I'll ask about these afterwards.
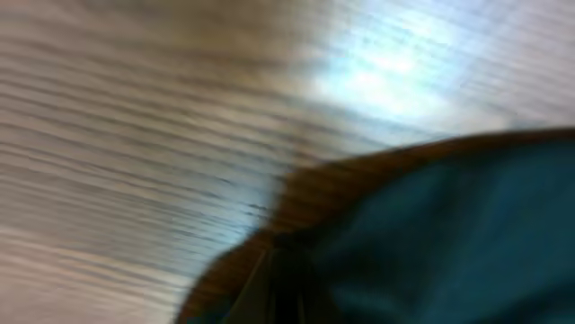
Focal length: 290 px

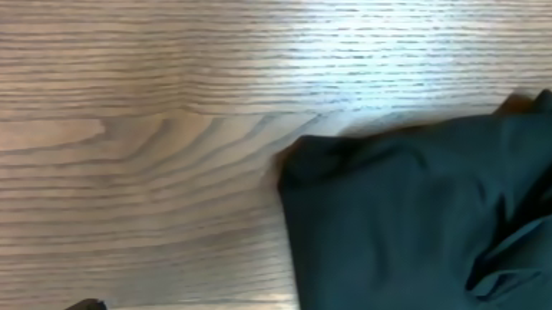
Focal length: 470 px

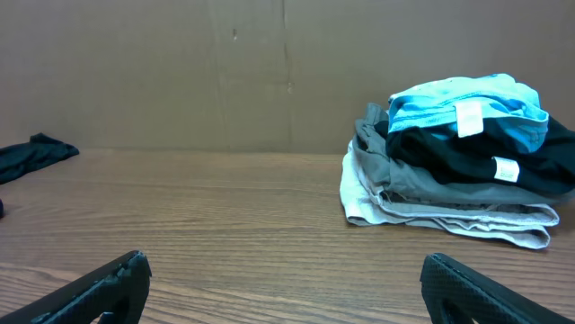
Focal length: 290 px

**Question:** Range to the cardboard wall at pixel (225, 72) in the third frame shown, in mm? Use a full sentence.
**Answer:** By my estimate, the cardboard wall at pixel (225, 72) in the third frame shown is 609 millimetres from the camera.

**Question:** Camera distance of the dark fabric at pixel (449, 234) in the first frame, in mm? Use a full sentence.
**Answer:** The camera is separated from the dark fabric at pixel (449, 234) in the first frame by 140 millimetres.

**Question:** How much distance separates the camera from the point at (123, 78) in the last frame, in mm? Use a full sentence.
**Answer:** The estimated depth of the point at (123, 78) in the last frame from the camera is 645 millimetres.

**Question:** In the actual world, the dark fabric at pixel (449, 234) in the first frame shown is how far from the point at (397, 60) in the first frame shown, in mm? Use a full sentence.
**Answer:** From the dark fabric at pixel (449, 234) in the first frame shown to the point at (397, 60) in the first frame shown it is 87 millimetres.

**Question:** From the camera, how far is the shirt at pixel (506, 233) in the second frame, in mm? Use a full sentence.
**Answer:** From where the picture was taken, the shirt at pixel (506, 233) in the second frame is about 291 millimetres away.

